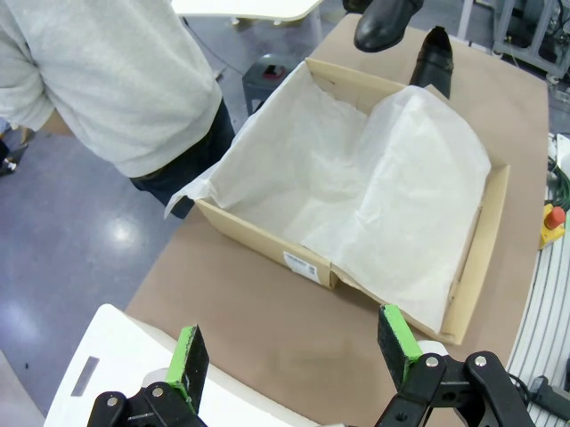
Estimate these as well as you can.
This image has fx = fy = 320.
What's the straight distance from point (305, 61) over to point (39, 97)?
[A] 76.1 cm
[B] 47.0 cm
[B]
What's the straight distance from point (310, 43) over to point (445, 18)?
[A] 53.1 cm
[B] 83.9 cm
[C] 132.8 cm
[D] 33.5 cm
[C]
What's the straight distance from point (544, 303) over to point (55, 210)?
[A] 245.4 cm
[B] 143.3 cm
[A]
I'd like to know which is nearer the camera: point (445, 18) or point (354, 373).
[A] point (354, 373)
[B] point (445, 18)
[A]
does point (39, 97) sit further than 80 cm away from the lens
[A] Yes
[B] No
[B]
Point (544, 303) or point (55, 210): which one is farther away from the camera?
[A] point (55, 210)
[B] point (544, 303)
[A]
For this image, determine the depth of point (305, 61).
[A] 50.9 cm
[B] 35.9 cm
[A]
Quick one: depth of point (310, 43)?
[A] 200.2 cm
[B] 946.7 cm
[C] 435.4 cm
[A]
